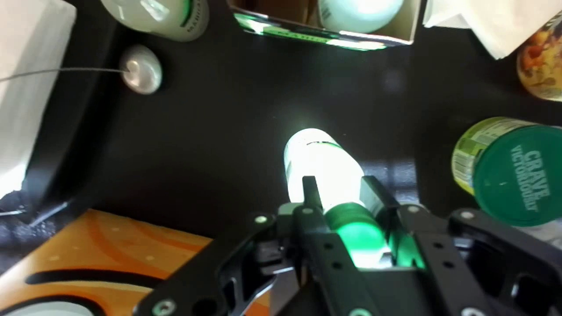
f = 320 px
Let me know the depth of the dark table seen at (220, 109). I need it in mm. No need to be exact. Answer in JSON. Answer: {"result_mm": 309}
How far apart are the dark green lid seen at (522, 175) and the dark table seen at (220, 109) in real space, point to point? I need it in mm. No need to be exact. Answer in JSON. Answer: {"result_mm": 267}
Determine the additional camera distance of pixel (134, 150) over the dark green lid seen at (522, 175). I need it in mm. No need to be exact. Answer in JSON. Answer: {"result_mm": 57}
